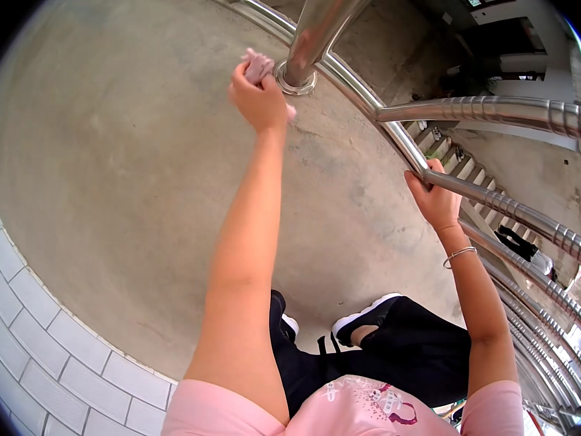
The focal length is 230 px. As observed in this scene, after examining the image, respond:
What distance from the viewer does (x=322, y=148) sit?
17.56 inches

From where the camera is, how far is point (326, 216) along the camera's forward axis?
0.504 m

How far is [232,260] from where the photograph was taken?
0.233 metres

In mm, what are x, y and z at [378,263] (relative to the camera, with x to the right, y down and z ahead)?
(238, 120, 567)

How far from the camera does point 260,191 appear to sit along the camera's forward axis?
0.867 ft

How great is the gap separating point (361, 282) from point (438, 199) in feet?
1.154

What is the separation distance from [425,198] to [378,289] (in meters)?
0.381

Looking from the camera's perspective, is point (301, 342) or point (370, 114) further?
point (301, 342)

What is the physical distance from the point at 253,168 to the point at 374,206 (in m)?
0.338

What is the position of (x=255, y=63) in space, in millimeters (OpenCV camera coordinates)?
(-57, -244, 290)

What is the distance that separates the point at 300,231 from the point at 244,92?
325 millimetres

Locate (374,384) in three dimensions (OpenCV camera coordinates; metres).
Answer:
(0.112, 0.223, 0.224)

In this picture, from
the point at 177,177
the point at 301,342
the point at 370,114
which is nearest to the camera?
the point at 370,114

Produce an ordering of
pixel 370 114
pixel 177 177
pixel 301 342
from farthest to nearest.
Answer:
pixel 301 342 → pixel 177 177 → pixel 370 114

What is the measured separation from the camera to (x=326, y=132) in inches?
17.06

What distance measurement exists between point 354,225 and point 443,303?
1.735 ft

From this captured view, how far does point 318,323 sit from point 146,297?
520mm

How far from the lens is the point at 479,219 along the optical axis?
248.2 cm

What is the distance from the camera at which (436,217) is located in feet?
1.010

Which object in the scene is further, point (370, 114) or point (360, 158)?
point (360, 158)

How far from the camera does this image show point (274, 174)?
0.937 feet

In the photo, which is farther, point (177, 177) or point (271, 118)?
point (177, 177)

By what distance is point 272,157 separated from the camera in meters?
0.282
